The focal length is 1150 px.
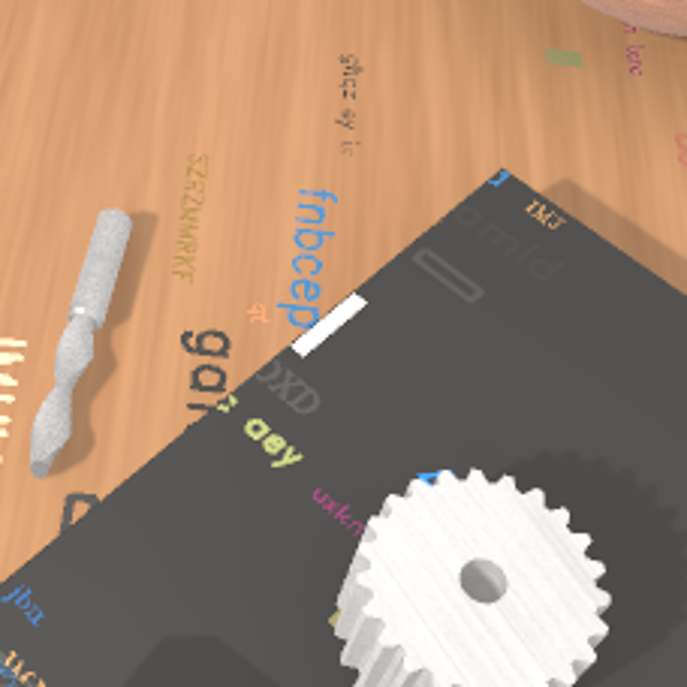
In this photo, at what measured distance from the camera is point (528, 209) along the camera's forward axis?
0.864 ft

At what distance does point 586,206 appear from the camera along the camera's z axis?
0.971 ft

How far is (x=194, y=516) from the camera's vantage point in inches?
8.12

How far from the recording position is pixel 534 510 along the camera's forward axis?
0.631ft

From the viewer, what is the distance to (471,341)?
239mm

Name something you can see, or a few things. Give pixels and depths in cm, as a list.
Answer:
- gear (459, 637): 17.7 cm
